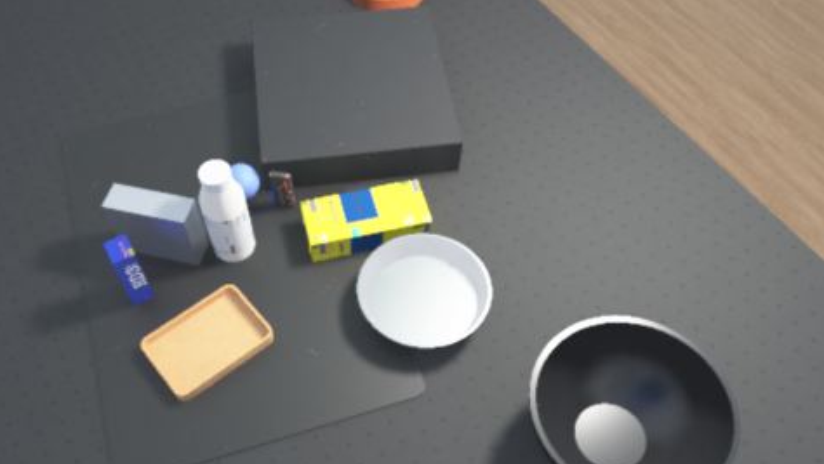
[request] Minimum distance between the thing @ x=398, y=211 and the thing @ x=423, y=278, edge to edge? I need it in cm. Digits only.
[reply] 1.0
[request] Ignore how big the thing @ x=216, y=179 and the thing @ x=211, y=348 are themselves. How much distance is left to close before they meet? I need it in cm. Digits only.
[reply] 3.8
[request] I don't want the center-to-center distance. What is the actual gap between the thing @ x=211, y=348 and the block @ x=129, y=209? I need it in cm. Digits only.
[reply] 4.8
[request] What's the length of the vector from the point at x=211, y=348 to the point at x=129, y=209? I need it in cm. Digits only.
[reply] 16.2
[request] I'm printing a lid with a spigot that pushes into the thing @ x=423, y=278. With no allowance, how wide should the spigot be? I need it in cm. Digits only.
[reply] 12.9
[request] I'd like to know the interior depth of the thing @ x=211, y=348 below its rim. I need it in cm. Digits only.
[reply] 1.1
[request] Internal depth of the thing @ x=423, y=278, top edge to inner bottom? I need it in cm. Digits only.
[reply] 2.4
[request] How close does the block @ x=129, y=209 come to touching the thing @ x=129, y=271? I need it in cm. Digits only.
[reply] 2.8
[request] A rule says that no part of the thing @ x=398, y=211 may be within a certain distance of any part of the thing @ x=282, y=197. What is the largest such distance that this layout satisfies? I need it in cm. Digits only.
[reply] 1.9
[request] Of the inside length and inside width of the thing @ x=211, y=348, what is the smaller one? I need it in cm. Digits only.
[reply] 7.3
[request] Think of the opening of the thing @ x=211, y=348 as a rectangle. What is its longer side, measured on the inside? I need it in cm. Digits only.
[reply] 10.7
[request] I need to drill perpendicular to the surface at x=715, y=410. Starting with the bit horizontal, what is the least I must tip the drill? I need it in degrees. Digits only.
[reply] 20
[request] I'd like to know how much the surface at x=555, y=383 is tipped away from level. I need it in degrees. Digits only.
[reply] 52
